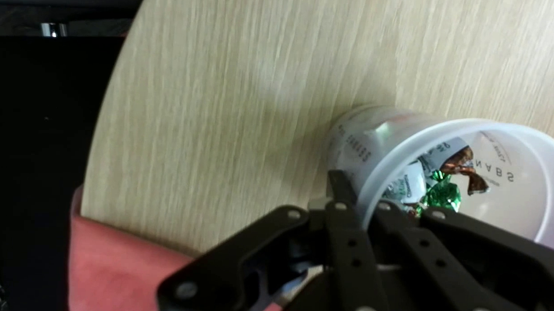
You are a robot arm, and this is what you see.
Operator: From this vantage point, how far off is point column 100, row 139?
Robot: The depth is 0.208 m.
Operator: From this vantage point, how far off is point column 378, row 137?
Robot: The depth is 0.145 m.
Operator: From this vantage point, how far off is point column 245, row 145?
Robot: The depth is 0.223 m.
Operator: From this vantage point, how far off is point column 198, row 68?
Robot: The depth is 0.202 m.
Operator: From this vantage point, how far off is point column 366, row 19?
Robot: The depth is 0.209 m.
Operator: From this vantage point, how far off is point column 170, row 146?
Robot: The depth is 0.215 m.
